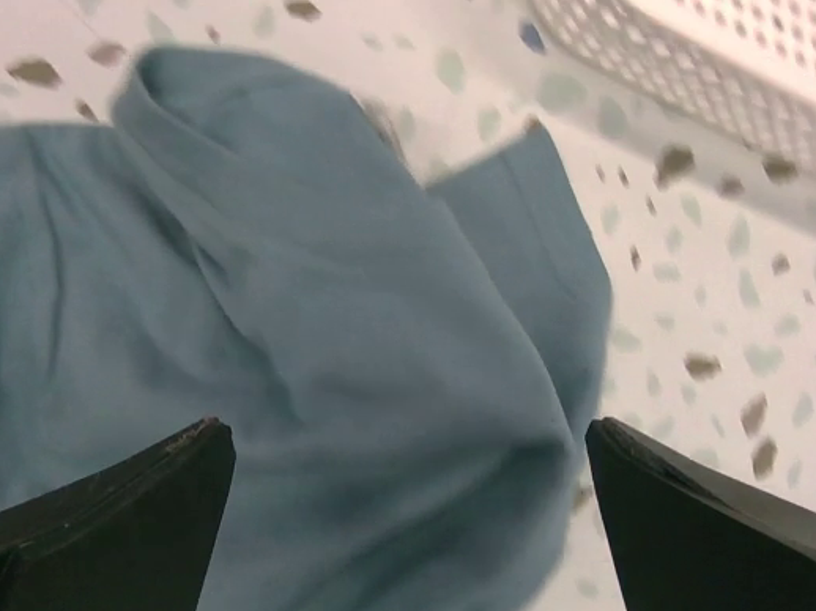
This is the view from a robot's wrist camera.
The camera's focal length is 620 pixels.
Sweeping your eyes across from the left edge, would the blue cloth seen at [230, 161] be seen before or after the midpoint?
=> Before
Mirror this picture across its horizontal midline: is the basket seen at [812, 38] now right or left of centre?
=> Right
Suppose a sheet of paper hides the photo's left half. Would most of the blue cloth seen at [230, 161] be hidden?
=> Yes
